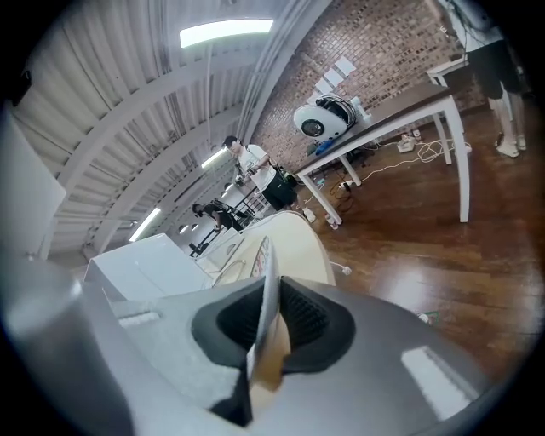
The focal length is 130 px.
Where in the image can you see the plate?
(266,269)

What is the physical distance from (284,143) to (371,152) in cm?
215.8

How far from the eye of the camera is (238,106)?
259.9 centimetres

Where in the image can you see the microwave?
(158, 264)

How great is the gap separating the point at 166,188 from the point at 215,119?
243.4 cm

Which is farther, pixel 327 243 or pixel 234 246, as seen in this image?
pixel 327 243

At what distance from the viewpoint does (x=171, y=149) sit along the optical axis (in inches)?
80.05

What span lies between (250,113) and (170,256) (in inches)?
153.22

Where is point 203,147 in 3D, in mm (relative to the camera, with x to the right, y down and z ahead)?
(-2077, -1955, 3177)

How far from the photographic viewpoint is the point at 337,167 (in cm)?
249.2

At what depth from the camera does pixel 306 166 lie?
93.6 cm

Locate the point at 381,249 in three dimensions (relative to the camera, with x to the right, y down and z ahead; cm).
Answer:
(70.7, 23.2, 71.6)

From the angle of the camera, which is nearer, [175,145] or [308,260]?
[308,260]

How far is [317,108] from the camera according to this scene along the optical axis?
69.3 cm

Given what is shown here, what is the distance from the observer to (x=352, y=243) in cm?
95.7

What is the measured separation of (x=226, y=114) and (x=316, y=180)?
2679 millimetres

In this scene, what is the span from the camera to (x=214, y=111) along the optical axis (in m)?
2.236

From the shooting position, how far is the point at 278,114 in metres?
2.567
